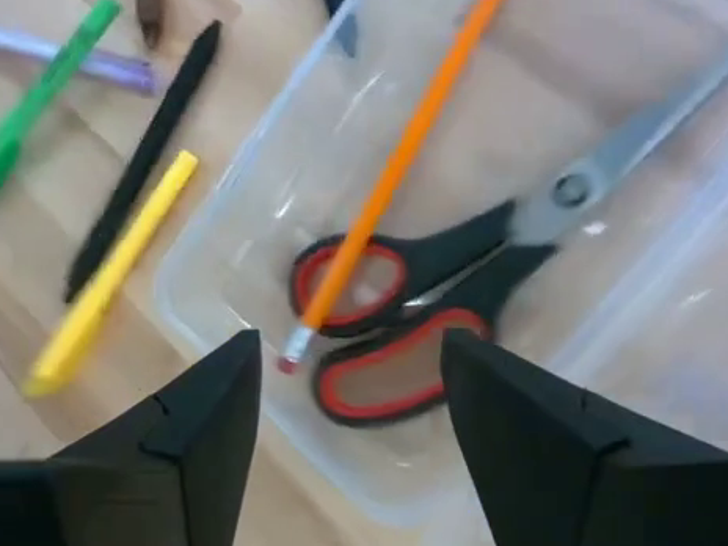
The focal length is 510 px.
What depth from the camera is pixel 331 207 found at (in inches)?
8.04

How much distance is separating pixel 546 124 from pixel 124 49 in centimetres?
18.9

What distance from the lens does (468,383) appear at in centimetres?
9.4

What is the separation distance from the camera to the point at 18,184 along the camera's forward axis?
0.240m

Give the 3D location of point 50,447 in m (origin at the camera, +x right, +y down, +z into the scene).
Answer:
(-0.149, 0.083, 0.229)

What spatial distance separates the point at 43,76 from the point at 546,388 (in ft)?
0.818

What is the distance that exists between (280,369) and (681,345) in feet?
0.450

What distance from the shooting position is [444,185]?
0.196 meters

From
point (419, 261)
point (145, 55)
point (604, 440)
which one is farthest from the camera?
point (145, 55)

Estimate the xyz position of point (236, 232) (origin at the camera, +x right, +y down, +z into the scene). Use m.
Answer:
(-0.055, -0.017, 0.213)

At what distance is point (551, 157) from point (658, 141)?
3.2 cm

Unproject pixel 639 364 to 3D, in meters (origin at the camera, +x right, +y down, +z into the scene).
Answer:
(0.092, 0.031, 0.181)

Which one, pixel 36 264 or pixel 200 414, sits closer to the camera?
pixel 200 414

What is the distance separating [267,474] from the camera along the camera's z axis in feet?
0.673

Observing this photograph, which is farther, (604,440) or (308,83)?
(308,83)

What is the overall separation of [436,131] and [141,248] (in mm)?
137

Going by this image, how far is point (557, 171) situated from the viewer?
18.8 cm

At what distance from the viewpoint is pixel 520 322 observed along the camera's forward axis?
0.189 meters

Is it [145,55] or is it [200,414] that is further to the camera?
[145,55]

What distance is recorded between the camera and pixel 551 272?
186 mm

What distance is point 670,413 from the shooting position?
0.584 feet

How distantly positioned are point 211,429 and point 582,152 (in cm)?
16.6

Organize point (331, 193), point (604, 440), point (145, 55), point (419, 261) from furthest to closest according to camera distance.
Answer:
point (145, 55) > point (331, 193) > point (419, 261) > point (604, 440)
